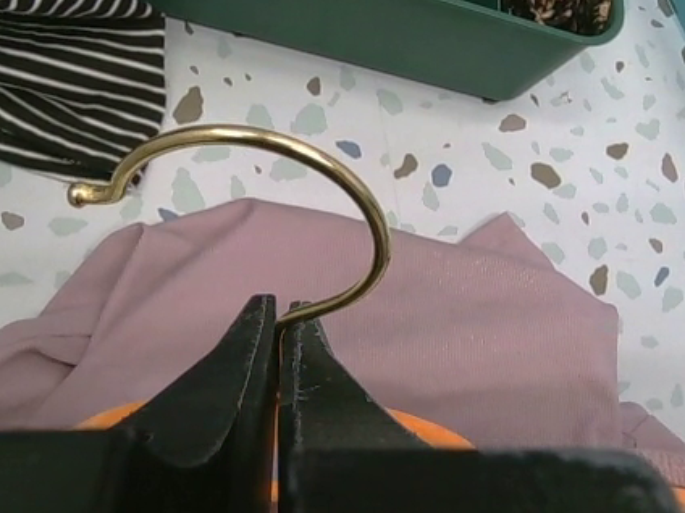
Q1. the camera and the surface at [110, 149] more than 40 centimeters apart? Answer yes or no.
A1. no

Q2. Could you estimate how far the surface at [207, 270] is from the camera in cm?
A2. about 29.4 centimeters

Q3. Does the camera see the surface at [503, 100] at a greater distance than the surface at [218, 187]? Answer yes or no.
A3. yes

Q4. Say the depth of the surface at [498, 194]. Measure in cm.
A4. about 37.7 centimeters

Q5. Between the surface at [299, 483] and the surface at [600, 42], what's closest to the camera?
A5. the surface at [299, 483]

